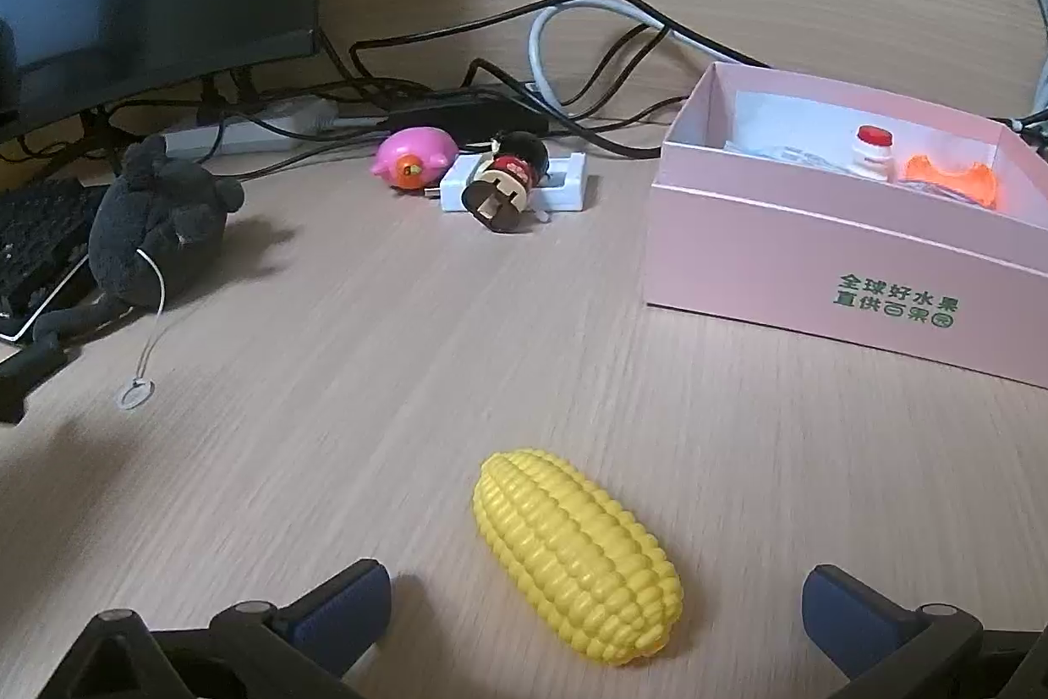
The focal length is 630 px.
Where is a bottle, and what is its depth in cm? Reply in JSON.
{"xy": [875, 142], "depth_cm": 32.2}
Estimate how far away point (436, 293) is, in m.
0.260
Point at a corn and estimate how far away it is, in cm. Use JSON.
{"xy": [597, 577], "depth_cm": 13.2}
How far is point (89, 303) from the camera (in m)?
0.270
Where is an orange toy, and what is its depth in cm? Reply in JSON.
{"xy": [978, 184], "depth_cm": 30.8}
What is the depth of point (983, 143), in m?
0.315
